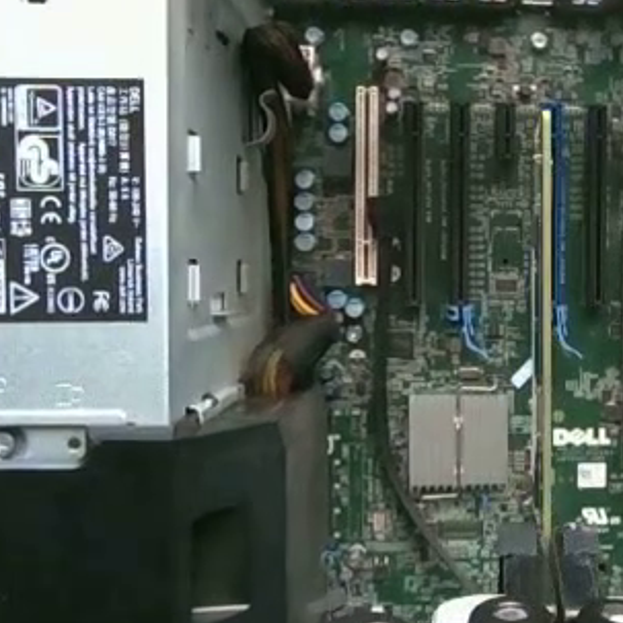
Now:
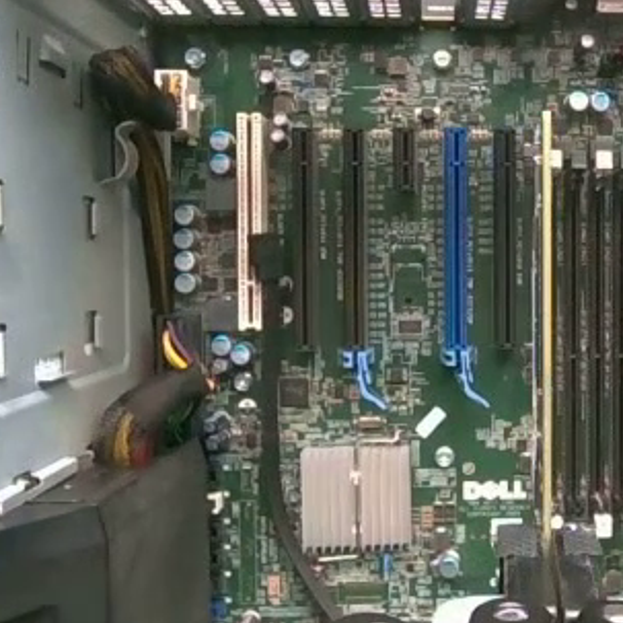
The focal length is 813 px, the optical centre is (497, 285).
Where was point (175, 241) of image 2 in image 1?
[296, 203]
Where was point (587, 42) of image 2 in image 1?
out of view
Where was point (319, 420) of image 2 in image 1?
[423, 370]
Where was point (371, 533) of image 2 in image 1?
[471, 474]
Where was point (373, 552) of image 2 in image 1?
[472, 491]
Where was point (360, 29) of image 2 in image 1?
[465, 12]
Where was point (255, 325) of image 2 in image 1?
[371, 281]
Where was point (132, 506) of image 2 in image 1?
[293, 428]
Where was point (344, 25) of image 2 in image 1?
[450, 8]
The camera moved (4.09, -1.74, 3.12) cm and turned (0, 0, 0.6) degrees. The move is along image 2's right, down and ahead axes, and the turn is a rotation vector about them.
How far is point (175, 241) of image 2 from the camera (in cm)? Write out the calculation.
Same point in image 1: (296, 203)
Lens distortion: small
Corrected for the turn = (296, 203) rotated by (0, 0, -0.6) degrees = (295, 205)
Parallax in x = 295 − 175 = 120 px
Pixels from centre = 295 − 497 = -202 px
Depth = (focal length × move right − pixels from centre × move ahead) / parallax = (813 × 4.09 − (-202) × 3.12) / 120 = (3325.17 − (-630.24)) / 120 = 3955.41 / 120 = 33.0 cm
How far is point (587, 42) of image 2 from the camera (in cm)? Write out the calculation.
Same point in image 1: out of view, so can't triangulate
Depth by eye ≈ 32.9 cm
